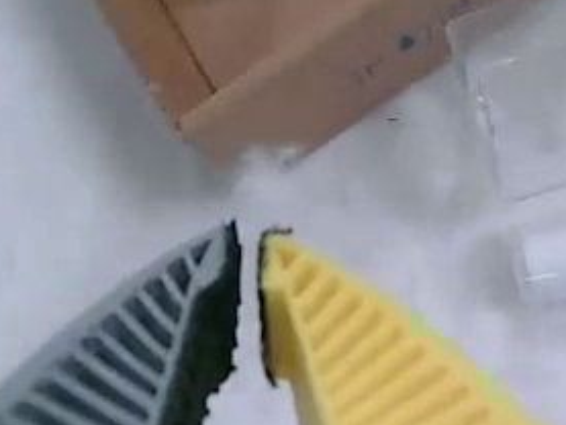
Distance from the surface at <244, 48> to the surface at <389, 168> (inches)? About 2.3 inches, straight-line.
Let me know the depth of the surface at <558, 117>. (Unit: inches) The camera is 9.4 inches from the surface at <558, 117>.
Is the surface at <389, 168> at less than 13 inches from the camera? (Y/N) Y
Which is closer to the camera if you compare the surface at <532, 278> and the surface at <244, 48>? The surface at <532, 278> sits closer.
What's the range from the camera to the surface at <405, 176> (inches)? Around 9.9 inches.
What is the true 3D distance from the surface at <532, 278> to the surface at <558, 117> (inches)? Roughly 1.7 inches in a straight line.
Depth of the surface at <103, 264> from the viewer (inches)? The camera is 10.7 inches from the surface at <103, 264>.
